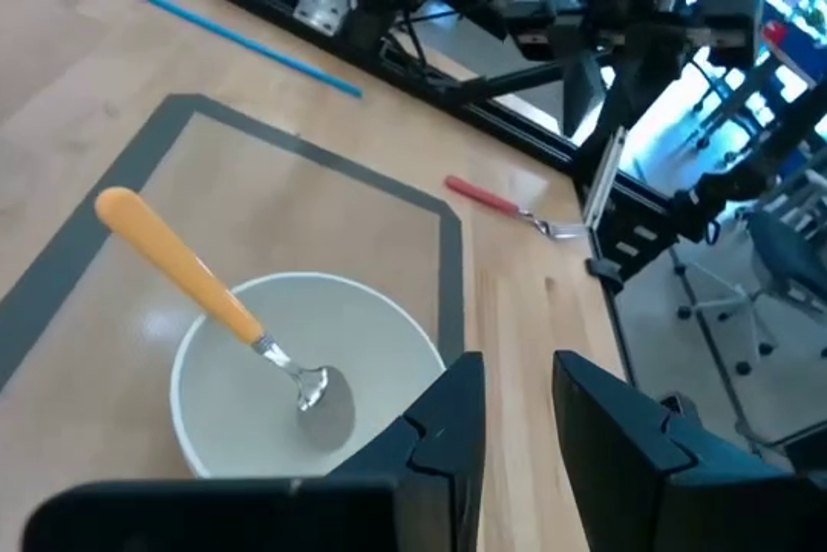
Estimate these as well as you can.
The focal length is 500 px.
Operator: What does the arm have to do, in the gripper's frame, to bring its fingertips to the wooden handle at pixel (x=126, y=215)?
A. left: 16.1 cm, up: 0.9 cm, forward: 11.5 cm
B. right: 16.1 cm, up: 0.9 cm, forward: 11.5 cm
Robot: A
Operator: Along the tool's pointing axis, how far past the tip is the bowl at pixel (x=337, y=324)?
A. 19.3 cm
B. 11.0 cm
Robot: A
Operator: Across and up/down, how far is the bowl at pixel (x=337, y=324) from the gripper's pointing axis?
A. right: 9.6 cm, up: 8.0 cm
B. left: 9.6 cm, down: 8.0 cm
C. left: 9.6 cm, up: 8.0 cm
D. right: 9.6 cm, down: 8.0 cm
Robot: B
